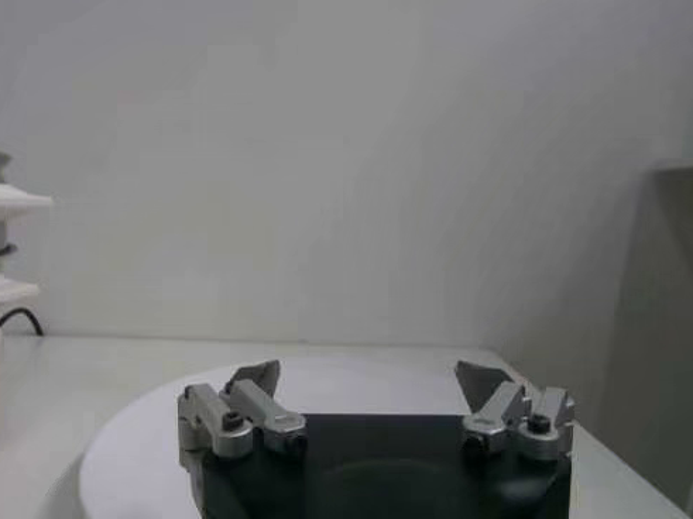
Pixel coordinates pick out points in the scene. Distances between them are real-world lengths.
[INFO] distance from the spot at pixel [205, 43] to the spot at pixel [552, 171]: 50.5cm.
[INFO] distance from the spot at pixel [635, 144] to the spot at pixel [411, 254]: 36.2cm.
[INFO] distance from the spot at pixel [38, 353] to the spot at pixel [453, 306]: 54.3cm.
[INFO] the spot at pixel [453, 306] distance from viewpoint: 66.8cm.
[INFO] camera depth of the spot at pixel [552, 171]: 65.5cm.
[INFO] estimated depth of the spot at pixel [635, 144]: 66.0cm.
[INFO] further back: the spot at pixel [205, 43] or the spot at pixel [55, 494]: The spot at pixel [205, 43].
